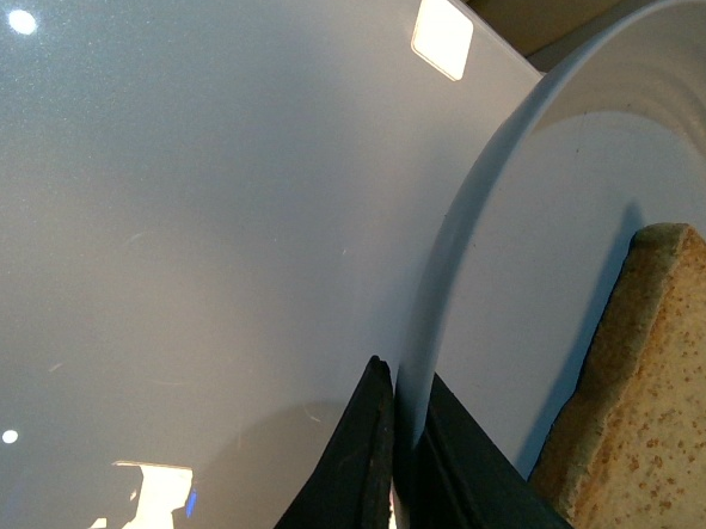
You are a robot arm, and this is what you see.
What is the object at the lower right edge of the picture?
A slice of bread or toast.
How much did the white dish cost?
I can't tell that from the photo.
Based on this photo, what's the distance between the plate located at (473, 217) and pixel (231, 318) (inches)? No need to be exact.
Roughly 12 inches
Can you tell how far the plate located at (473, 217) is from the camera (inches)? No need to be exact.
Roughly 3 inches
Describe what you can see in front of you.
A slice of browned bread rests on a white, raised-rim dish at the right, and your dark gripper fingers are at the dish's rim at the bottom. The rest of the view is mostly a smooth, shiny pale grey surface with bright reflections of lights on it.
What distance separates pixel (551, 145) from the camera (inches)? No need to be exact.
Roughly 5 inches
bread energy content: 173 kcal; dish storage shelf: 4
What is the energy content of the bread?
173 kcal.
